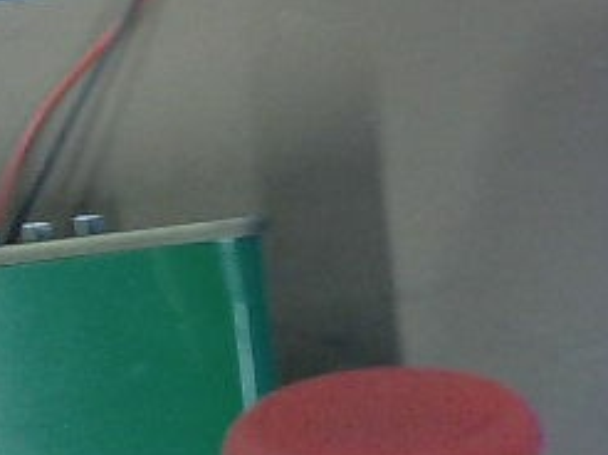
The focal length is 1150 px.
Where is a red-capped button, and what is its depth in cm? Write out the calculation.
Position in the image: (364, 453)
Opposite edges: (223, 452), (540, 452)
Apparent size = 540 - 223 = 317 px
Physical size ≈ 3.9 cm
Depth = focal length · physical size / apparent size = 1150 · 3.9 / 317 = 14.1 cm
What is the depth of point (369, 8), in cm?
36.4
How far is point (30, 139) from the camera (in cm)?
36.8
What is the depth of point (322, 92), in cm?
36.6
